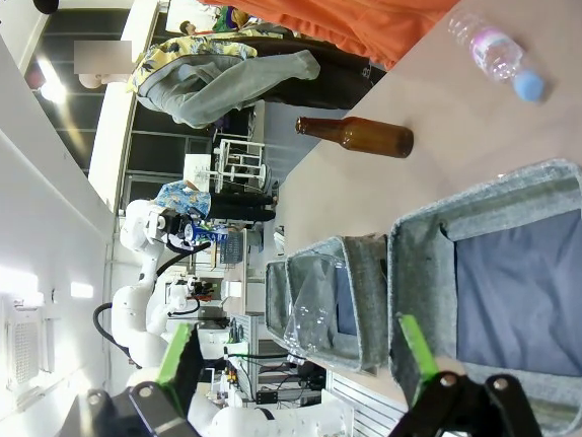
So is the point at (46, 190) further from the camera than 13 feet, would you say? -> Nope.
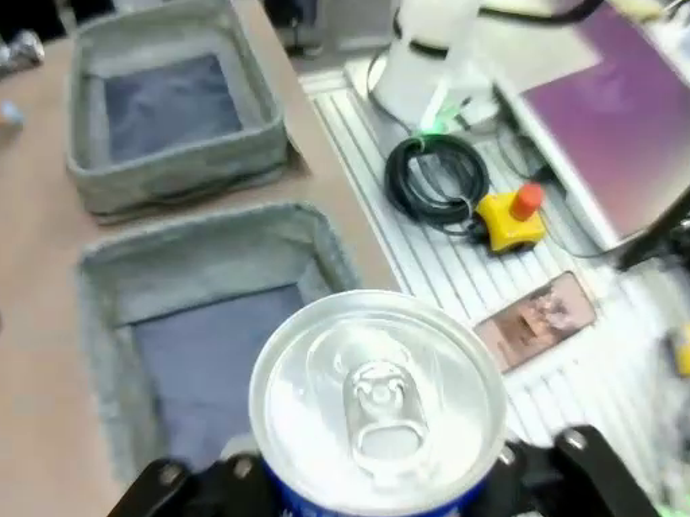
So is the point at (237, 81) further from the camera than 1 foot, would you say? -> Yep.
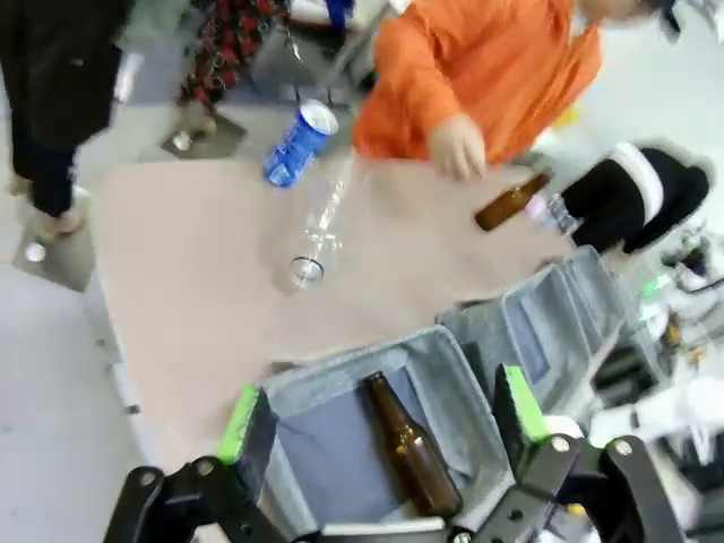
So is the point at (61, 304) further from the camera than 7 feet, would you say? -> Nope.
